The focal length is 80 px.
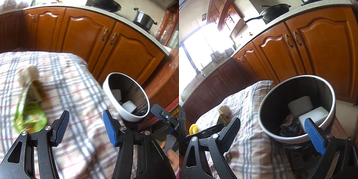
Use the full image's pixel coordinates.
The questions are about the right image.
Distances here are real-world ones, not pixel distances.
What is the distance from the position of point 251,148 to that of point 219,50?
2.160 m

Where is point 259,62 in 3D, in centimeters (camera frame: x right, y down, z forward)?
(-10.2, -32.6, 98.0)

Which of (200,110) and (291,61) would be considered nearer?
(291,61)

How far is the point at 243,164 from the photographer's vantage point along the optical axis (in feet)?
0.437

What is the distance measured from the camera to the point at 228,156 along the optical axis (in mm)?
160

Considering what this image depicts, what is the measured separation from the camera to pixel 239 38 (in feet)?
5.944

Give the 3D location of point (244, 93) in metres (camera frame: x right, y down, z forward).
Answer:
(-0.122, 0.022, 0.414)

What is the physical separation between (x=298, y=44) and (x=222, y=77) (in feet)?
4.771

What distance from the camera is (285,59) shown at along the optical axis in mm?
692

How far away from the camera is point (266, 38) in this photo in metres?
0.644

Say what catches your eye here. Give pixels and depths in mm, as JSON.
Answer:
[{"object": "bin", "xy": [277, 103], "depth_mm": 283}]

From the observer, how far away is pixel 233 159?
5.98 inches

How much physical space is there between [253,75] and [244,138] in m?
1.243

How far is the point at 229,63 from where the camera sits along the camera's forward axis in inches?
58.24

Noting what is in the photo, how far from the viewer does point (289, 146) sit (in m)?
0.148

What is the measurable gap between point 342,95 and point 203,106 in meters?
2.026

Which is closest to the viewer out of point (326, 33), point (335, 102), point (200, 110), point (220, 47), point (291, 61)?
point (335, 102)

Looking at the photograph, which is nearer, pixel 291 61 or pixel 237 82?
pixel 291 61
